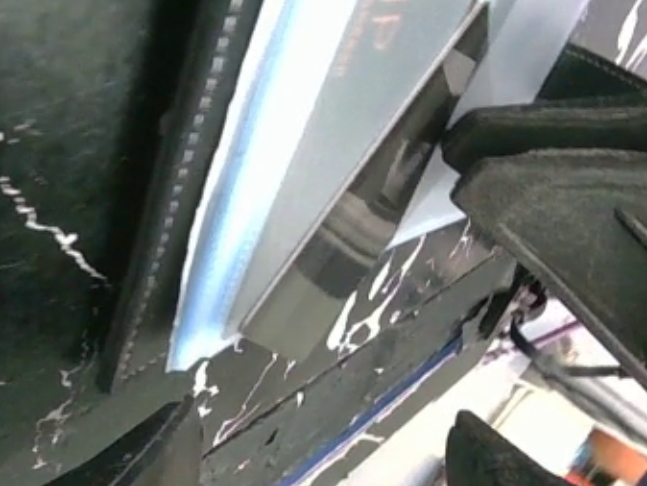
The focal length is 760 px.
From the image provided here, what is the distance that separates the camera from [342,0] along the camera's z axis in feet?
0.363

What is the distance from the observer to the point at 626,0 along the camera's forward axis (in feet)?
0.894

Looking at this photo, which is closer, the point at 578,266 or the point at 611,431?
the point at 578,266

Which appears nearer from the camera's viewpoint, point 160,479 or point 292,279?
point 160,479

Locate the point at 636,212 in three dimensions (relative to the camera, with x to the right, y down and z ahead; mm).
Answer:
(68, -7, 165)

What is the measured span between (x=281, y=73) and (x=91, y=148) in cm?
2.9

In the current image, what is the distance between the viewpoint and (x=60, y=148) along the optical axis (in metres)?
0.101

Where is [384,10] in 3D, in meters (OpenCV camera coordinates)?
(0.010, -0.036, 0.122)

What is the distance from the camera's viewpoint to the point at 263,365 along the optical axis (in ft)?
0.670

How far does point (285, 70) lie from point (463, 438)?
6.5cm

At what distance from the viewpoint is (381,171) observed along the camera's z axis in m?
0.166

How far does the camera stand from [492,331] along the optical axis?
1.451ft

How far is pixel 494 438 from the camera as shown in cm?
11.3

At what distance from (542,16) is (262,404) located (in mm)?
130

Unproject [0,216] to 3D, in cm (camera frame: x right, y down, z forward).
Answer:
(-4.2, -0.3, 10.0)

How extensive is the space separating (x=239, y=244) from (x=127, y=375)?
0.109 ft

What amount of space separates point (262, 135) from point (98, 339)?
49 millimetres

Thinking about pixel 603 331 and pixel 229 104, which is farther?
pixel 603 331

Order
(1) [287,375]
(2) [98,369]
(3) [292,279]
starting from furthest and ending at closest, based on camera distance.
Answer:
(1) [287,375] > (3) [292,279] > (2) [98,369]

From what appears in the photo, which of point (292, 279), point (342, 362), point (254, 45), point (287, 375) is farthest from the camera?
point (342, 362)

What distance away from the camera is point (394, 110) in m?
0.151

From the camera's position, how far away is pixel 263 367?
205mm

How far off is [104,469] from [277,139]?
5.5cm
